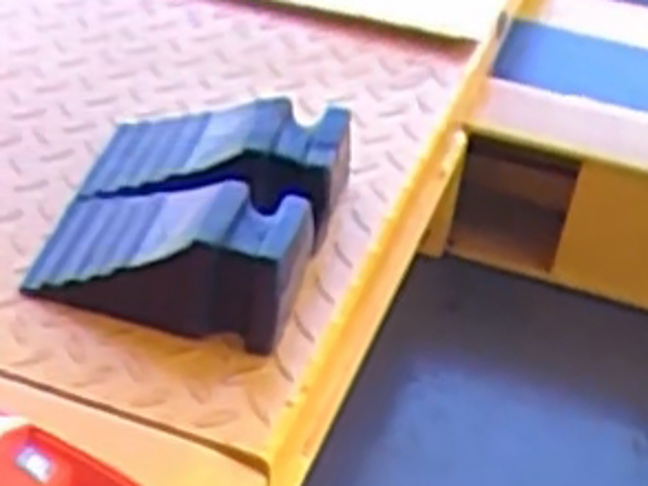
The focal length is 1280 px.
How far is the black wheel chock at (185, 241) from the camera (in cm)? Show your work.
Endpoints: (22, 292), (349, 111)
Actual size ≈ 25.0 cm
Apparent size = √((349 − 22)² + (292 − 111)²) = 374 px
Distance from the camera = focal length × actual size / apparent size = 1280 × 25.0 / 374 = 85.6 cm
